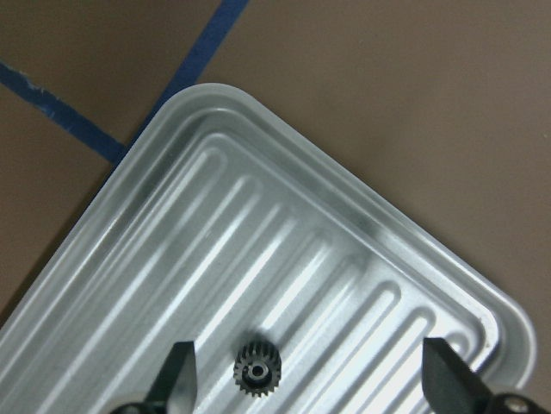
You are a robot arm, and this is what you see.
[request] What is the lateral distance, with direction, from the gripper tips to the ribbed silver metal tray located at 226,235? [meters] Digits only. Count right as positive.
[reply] -0.035
